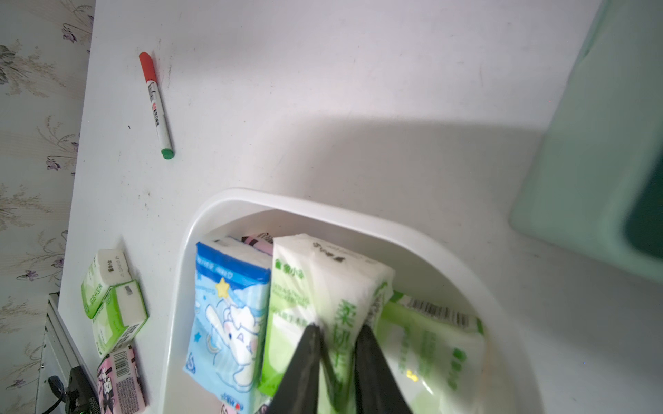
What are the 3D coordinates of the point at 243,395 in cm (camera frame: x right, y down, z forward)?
(-4.1, 8.3, 10.9)

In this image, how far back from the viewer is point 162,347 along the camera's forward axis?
0.263m

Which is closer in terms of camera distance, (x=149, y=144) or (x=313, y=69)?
(x=313, y=69)

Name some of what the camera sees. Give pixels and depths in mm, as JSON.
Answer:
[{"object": "green-and-white packet", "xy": [322, 279], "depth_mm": 87}, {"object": "red-capped marker pen", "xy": [156, 104], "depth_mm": 261}]

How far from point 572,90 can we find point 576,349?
0.339 feet

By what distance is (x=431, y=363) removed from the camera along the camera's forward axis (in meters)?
0.087

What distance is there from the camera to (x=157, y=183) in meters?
0.273

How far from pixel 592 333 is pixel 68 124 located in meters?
0.739

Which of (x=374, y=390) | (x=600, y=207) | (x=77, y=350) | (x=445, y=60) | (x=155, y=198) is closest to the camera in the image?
(x=374, y=390)

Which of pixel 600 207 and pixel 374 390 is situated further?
pixel 600 207

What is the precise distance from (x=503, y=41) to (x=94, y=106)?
1.809 ft

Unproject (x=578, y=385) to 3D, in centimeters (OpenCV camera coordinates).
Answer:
(10.5, 7.1, 9.8)

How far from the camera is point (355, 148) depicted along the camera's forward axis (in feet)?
0.490

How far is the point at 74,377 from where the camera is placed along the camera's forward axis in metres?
0.368

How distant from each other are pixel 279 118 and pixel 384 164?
9.2cm

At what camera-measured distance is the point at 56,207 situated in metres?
0.464

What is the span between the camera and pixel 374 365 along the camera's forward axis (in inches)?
2.80

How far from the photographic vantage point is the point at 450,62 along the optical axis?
0.124m
